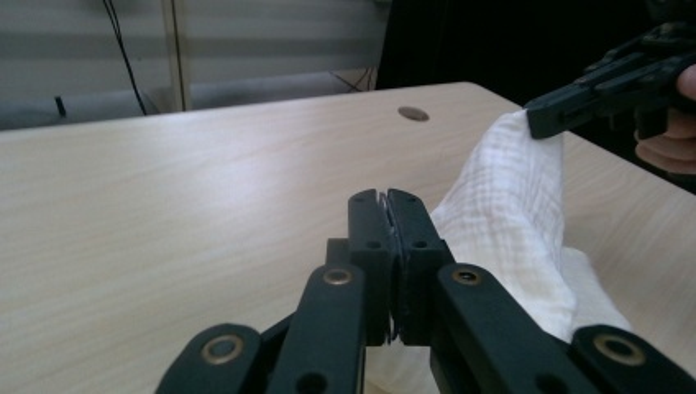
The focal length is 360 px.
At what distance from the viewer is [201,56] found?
4.402 feet

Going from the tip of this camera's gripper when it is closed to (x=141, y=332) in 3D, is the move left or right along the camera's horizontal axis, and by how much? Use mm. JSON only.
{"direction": "left", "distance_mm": 132}

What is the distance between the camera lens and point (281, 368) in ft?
0.16

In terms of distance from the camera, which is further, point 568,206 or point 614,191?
point 614,191

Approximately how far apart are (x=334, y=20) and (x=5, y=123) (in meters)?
1.38

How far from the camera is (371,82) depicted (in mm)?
2075

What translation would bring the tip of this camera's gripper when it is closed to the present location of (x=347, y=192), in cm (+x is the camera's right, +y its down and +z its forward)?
(-1.1, -1.2, 24.0)

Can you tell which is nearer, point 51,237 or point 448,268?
point 448,268

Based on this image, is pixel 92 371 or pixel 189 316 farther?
pixel 189 316

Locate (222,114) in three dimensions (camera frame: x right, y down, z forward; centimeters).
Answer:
(-15.3, -10.1, 43.1)

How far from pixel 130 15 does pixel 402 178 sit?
3.916 feet

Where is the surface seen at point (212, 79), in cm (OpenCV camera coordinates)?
(-54.4, -47.2, 142.3)

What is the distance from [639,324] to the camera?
285 millimetres

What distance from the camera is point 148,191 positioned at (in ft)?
1.00

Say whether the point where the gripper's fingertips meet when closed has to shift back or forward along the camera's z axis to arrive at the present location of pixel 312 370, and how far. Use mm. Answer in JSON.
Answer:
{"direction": "back", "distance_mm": 64}

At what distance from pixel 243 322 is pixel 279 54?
149.2cm

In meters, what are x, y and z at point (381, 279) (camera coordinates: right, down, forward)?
(0.008, 0.019, 0.080)

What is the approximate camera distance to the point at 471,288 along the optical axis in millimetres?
67

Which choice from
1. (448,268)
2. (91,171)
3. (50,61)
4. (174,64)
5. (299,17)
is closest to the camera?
(448,268)

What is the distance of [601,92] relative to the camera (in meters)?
0.23

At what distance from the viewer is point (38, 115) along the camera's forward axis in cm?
144.2

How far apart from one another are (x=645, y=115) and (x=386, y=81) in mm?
1317

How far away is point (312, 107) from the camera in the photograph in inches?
19.27

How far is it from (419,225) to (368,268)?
0.062 ft

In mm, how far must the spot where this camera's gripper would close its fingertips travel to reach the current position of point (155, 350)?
172

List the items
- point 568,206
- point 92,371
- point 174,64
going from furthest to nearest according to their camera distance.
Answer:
point 174,64 → point 568,206 → point 92,371
